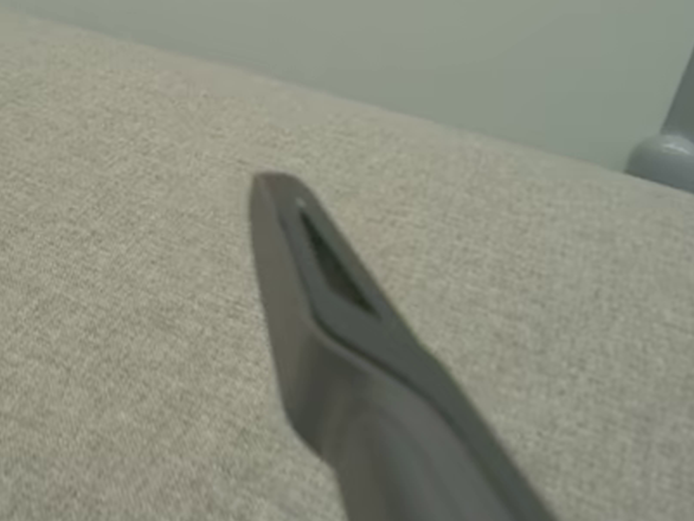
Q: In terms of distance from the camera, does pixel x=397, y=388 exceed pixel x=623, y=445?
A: no
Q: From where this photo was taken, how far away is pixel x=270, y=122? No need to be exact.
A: 308 mm
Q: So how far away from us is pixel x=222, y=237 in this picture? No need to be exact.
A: 238 mm
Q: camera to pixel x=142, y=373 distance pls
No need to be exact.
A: 192 mm
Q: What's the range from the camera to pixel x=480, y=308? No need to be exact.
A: 235 mm
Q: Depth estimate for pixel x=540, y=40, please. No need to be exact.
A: 609 mm
